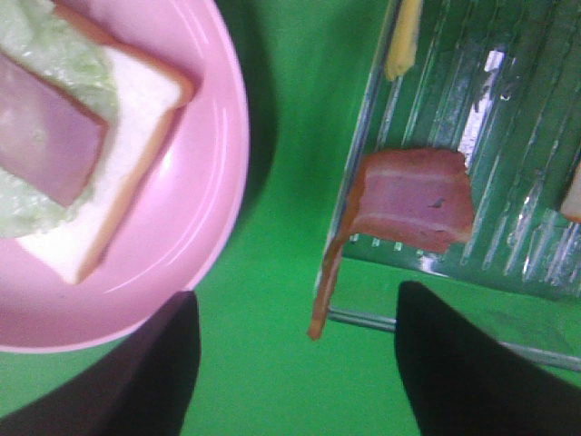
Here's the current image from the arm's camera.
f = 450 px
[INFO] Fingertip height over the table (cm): 11
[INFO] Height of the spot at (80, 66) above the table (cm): 3
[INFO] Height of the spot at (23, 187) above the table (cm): 4
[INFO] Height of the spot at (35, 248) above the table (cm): 3
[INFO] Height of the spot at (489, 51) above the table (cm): 0
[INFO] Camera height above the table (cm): 22
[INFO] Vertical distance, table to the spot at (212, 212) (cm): 2
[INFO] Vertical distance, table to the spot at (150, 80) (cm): 3
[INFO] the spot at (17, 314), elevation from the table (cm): 2
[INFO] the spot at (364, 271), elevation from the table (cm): 0
